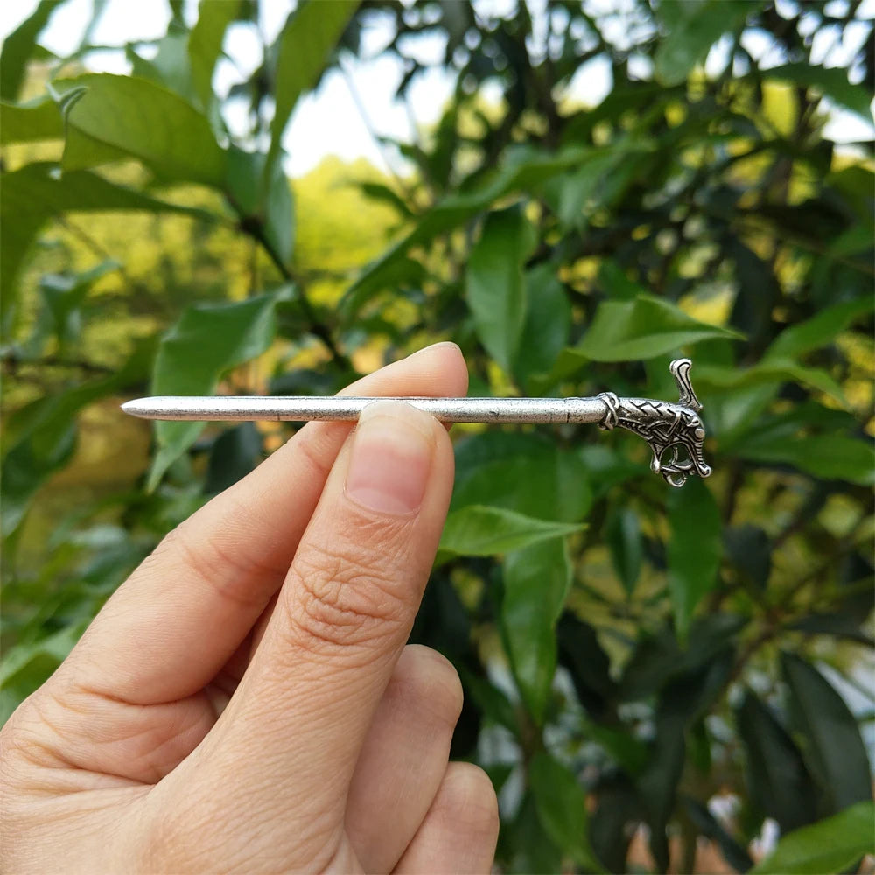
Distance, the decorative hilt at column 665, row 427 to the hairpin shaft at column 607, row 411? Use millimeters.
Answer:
Approx. 10 millimeters.
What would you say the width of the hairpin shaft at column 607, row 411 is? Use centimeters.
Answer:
Approx. 0.3 centimeters.
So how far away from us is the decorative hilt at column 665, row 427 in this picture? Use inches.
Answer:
Approx. 6.4 inches.
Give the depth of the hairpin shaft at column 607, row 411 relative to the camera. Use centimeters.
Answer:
Approx. 16.1 centimeters.
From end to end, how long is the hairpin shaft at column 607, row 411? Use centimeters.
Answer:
Approx. 8.9 centimeters.
